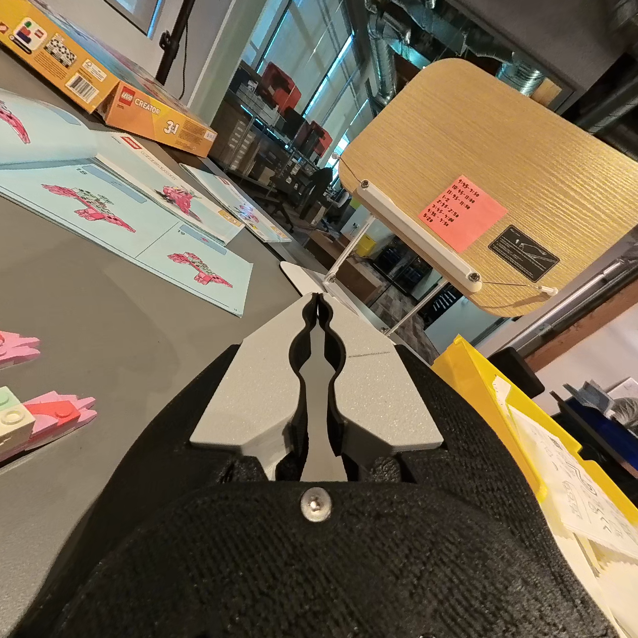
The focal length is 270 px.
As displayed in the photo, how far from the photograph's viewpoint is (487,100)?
1.170 ft

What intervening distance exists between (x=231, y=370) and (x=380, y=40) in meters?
5.631

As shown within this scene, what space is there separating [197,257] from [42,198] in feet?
0.375

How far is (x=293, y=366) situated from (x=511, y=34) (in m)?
3.185

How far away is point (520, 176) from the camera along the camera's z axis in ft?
1.110

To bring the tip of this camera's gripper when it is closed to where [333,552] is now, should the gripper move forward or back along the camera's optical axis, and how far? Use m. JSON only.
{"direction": "back", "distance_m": 0.109}

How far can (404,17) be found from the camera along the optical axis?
320.2 cm

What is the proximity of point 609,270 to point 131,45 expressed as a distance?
230.12 inches

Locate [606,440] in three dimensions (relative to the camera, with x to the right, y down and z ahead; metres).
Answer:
(1.706, 0.719, 1.586)

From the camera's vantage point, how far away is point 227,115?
319.4 cm

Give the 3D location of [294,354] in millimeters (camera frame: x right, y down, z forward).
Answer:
(-9, 13, 96)

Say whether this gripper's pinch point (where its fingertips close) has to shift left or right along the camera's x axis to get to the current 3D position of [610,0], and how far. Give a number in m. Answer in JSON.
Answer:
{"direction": "right", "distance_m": 1.839}

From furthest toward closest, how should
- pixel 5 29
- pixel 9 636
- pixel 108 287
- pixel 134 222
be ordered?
pixel 5 29 → pixel 134 222 → pixel 108 287 → pixel 9 636

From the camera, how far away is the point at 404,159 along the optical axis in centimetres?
37.8

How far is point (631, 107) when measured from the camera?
77.02 inches

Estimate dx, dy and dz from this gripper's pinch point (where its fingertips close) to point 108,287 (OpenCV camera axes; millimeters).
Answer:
(-140, -8, 25)

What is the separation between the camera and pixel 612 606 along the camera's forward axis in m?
0.165

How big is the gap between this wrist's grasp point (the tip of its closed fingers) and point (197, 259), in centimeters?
17.9

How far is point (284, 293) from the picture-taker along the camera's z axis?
353 millimetres

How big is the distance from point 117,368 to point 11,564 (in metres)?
0.081

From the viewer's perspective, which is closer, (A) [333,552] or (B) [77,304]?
(A) [333,552]

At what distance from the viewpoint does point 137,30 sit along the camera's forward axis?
239.2 cm

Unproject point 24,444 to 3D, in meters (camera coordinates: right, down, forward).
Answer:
(-0.103, 0.044, 0.094)

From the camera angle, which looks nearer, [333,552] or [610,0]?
[333,552]

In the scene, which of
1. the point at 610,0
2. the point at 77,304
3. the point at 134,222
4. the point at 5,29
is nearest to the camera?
the point at 77,304

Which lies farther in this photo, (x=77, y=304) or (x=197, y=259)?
(x=197, y=259)

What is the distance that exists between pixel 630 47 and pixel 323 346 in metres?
3.025
